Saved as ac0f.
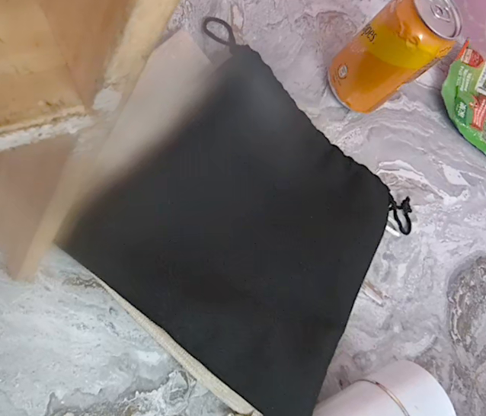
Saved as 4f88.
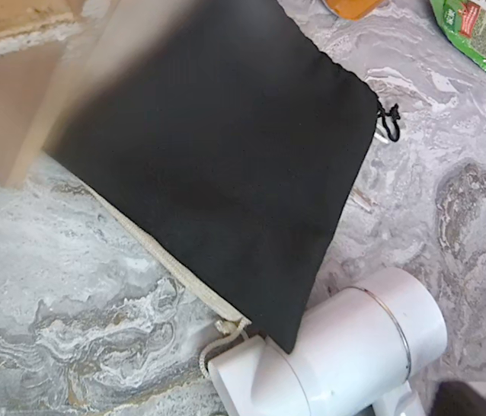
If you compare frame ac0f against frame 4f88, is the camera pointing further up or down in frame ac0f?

Up.

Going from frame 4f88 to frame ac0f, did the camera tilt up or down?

Up.

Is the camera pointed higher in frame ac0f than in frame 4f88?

Yes.

